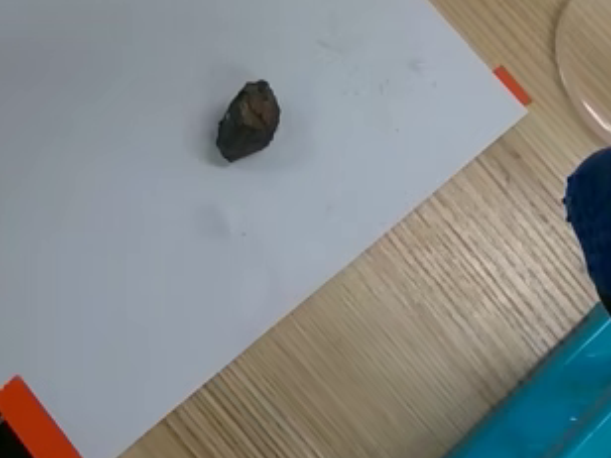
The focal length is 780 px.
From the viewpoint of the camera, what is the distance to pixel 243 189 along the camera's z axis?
0.27 meters

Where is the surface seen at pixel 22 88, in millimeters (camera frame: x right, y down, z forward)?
(-96, -48, 266)

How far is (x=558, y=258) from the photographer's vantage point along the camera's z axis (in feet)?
0.92

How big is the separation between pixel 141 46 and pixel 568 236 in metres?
0.17

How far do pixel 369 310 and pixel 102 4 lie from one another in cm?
14.4

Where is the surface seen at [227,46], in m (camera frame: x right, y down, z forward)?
(-0.028, -0.067, 0.281)

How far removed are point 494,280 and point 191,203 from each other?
0.359 feet

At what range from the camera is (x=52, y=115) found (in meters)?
0.27

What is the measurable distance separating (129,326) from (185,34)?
10.5 cm

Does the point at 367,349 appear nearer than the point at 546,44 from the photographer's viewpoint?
Yes

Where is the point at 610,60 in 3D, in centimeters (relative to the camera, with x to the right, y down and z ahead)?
(12.4, -6.9, 30.5)

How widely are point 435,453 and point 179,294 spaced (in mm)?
98

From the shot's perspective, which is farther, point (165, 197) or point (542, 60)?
point (542, 60)

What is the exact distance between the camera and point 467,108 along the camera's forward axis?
0.29 m

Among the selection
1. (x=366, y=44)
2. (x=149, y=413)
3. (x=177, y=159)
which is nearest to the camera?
(x=149, y=413)

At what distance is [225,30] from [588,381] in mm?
176

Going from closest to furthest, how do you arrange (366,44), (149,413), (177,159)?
(149,413) < (177,159) < (366,44)

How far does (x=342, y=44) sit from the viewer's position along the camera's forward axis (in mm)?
288

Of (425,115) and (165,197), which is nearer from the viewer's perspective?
(165,197)

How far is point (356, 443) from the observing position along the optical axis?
255 mm

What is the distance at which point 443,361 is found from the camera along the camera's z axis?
0.871ft

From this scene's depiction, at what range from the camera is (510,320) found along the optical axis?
0.27m

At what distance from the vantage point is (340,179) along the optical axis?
10.84 inches
